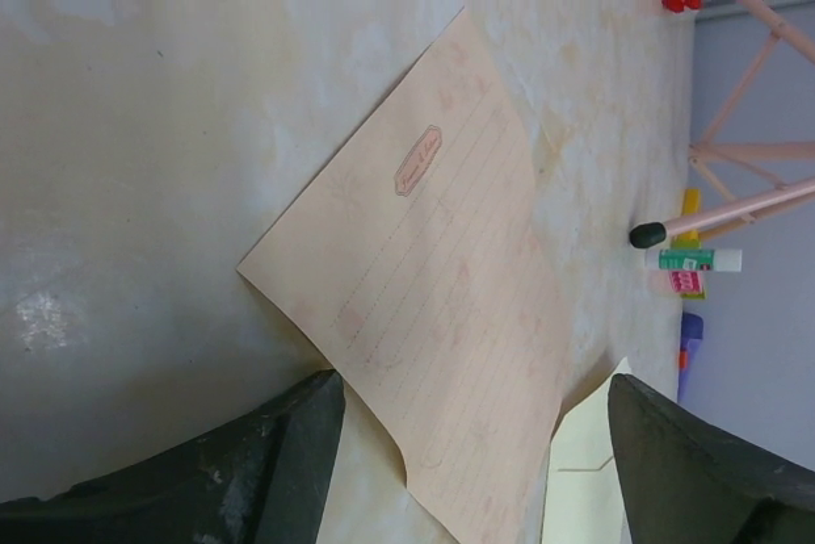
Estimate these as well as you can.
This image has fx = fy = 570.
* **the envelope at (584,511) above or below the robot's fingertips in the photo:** Below.
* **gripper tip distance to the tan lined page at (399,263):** 5.0 cm.
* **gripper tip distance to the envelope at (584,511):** 28.6 cm.
